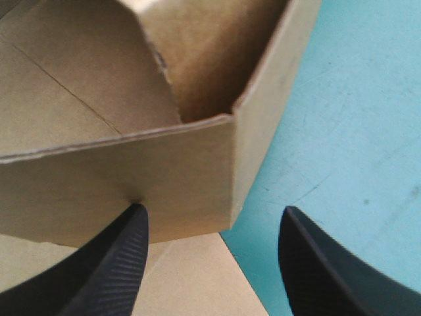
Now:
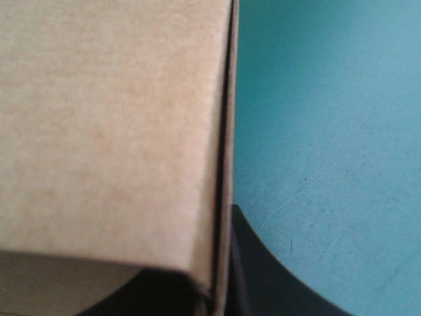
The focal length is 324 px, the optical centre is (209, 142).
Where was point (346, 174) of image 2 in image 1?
[370, 63]
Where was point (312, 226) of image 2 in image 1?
[327, 105]
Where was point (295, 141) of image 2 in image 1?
[326, 26]
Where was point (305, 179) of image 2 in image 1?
[329, 63]
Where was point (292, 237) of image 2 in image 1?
[306, 113]
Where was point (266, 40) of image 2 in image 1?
out of view
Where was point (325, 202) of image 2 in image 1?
[344, 86]
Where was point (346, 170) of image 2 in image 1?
[370, 59]
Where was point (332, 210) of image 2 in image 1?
[349, 94]
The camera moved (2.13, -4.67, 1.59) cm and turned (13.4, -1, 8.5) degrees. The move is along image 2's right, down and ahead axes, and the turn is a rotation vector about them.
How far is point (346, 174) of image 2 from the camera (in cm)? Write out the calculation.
Match in image 1: (370, 63)
Lens distortion: small
Without the rotation = (370, 63) rotated by (-13.4, 1, -8.5) degrees = (363, 117)
Parallax in y = 117 - 174 = -57 px
Pixels from centre = 117 - 142 = -25 px
Depth = (focal length * move down - pixels from centre * move ahead) / parallax = (324 * (-4.67) - (-25) * 1.59) / (-57) = (-1513.08 - (-39.75)) / (-57) = -1473.33 / (-57) = 25.8 cm
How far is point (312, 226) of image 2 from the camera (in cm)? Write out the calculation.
Match in image 1: (327, 105)
Lens distortion: small
Without the rotation = (327, 105) rotated by (-13.4, 1, -8.5) degrees = (332, 163)
Parallax in y = 163 - 226 = -63 px
Pixels from centre = 163 - 142 = 21 px
Depth = (focal length * move down - pixels from centre * move ahead) / parallax = (324 * (-4.67) - 21 * 1.59) / (-63) = (-1513.08 - 33.39) / (-63) = -1546.47 / (-63) = 24.5 cm
